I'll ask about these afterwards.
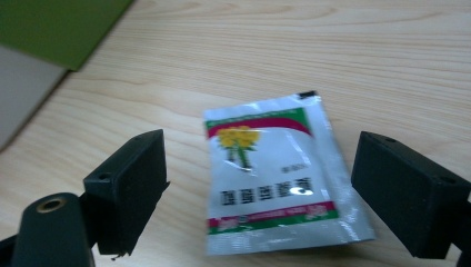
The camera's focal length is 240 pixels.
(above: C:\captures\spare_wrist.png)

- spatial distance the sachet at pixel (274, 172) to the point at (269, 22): 12.3 centimeters
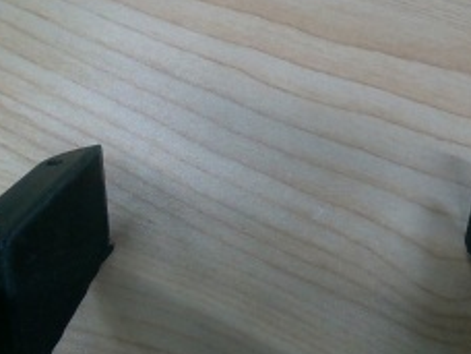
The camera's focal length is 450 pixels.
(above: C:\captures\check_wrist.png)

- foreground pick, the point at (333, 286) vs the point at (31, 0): The point at (333, 286)
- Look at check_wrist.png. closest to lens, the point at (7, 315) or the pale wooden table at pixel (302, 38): The point at (7, 315)
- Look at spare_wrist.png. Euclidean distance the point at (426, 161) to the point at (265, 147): 7.0 centimeters
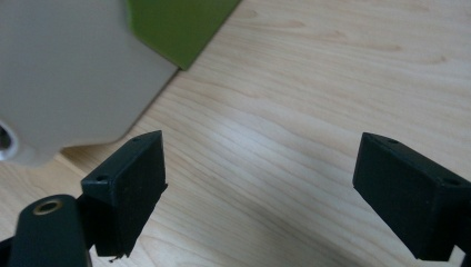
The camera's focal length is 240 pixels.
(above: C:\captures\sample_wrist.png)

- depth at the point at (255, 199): 15.5 centimeters
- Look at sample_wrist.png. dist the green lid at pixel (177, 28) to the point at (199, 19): 2.8 centimeters
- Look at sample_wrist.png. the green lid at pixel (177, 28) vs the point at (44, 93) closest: The point at (44, 93)
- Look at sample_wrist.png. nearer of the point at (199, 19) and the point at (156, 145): The point at (156, 145)
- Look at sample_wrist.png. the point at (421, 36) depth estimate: 20.4 centimeters
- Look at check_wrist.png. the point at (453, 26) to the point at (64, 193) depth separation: 5.2 centimeters
